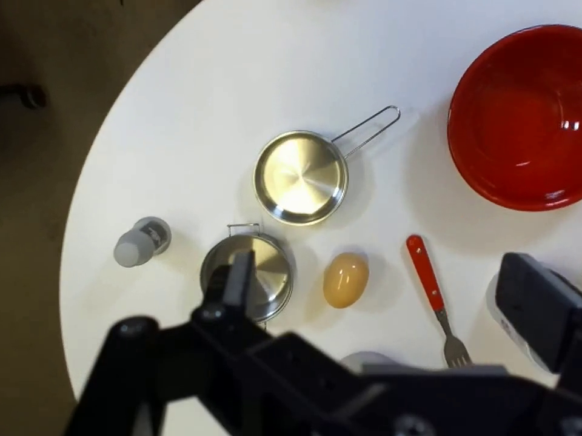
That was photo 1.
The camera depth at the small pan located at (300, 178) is forty-nine centimetres.
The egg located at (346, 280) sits forty-nine centimetres from the camera.
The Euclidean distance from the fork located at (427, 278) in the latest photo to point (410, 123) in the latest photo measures seventeen centimetres.
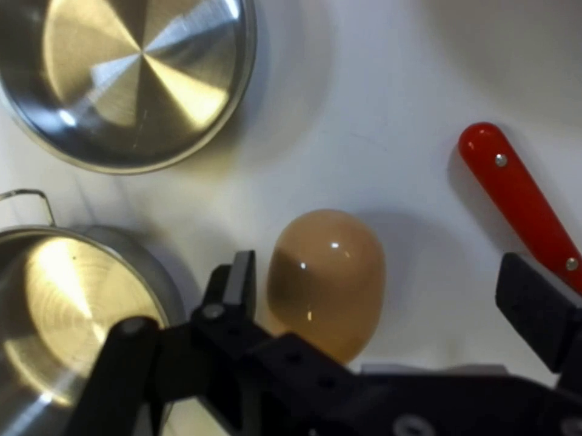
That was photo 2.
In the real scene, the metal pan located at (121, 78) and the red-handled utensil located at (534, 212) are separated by seventeen centimetres, point to point.
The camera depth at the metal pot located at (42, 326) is twenty-one centimetres.
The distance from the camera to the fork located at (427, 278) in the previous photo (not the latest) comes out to forty-nine centimetres.
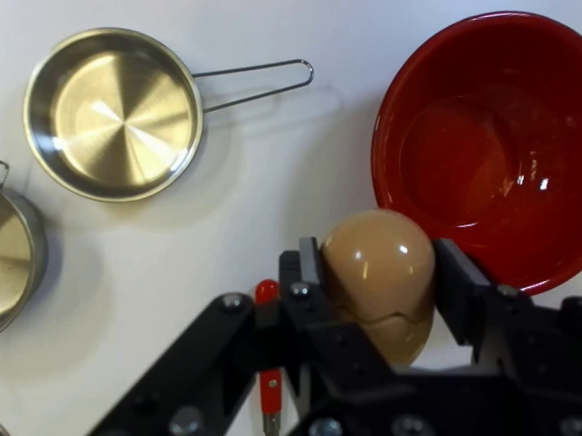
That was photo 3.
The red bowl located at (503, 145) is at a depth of thirty-one centimetres.
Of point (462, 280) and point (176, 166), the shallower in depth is point (462, 280).
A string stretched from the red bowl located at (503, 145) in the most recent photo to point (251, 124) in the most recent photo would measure seventeen centimetres.
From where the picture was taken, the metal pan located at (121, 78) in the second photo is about nineteen centimetres away.
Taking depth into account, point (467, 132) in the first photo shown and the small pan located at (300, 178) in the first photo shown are eighteen centimetres apart.
